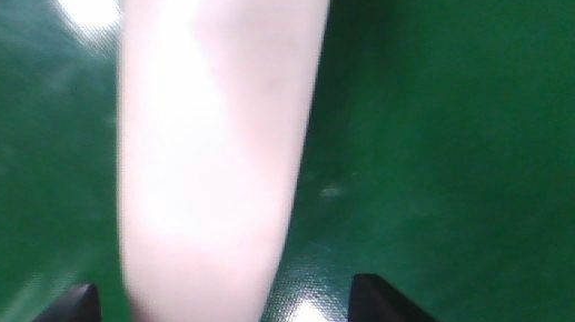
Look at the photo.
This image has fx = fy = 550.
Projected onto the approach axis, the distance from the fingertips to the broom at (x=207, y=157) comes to 0.2 in.
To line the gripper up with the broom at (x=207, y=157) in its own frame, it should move 0.1 in left and 1.4 in up.
